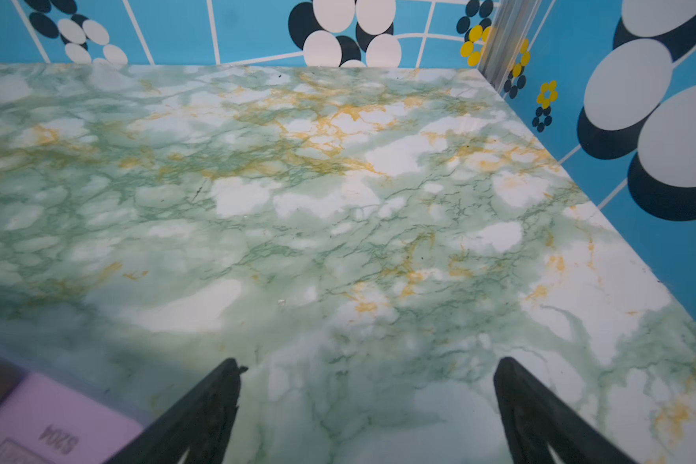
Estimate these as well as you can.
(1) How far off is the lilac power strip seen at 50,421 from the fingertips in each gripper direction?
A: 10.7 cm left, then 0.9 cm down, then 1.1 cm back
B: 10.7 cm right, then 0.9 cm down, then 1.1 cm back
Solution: A
